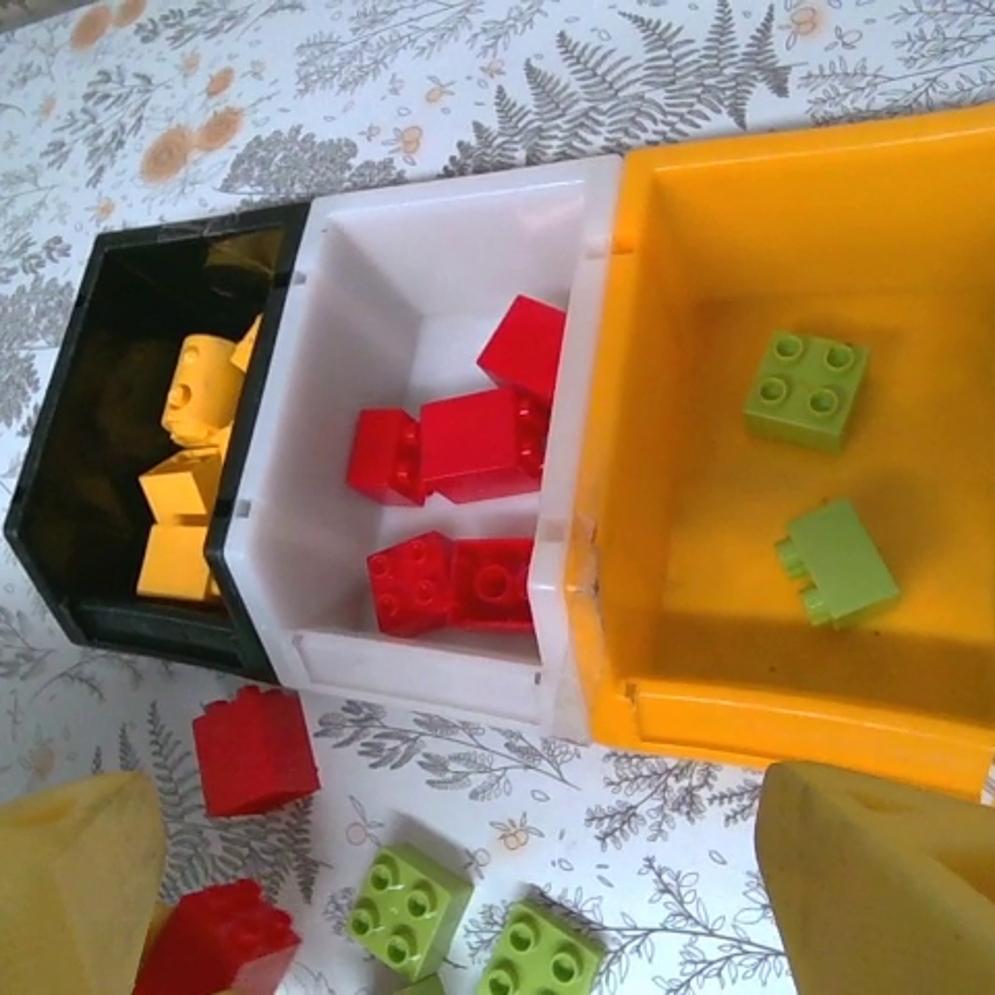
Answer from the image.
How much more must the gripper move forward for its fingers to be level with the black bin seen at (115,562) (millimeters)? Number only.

253

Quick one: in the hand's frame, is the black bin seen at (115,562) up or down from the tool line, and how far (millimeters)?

112 down

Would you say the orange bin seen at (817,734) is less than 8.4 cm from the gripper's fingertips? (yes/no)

no

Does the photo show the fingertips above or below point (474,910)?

above

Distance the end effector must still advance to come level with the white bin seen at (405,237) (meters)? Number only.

0.244

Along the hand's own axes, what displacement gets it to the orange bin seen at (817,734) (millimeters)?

98 to the right, 77 down and 98 forward

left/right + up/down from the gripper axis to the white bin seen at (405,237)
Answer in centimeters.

1.6 to the left and 3.2 up

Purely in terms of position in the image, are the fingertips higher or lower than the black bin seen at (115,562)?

lower

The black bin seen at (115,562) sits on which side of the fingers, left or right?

left

